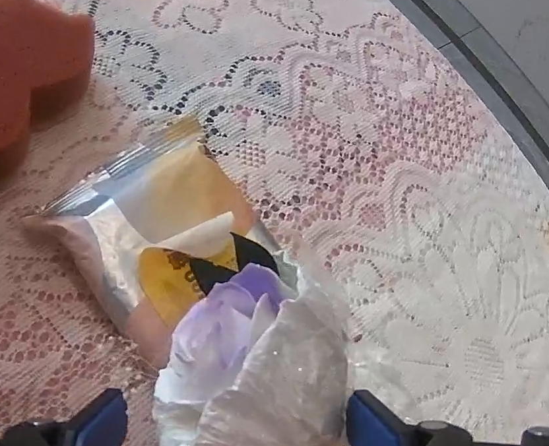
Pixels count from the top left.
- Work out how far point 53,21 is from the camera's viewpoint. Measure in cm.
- From the lens, point 53,21 is about 18 cm away.
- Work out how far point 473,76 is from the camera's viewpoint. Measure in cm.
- From the lens, point 473,76 is about 116 cm away.
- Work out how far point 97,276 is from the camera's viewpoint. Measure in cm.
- From the lens, point 97,276 is about 16 cm away.
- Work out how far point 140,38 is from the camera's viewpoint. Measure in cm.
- From the lens, point 140,38 is about 24 cm away.
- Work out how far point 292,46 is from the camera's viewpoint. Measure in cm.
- From the lens, point 292,46 is about 28 cm away.
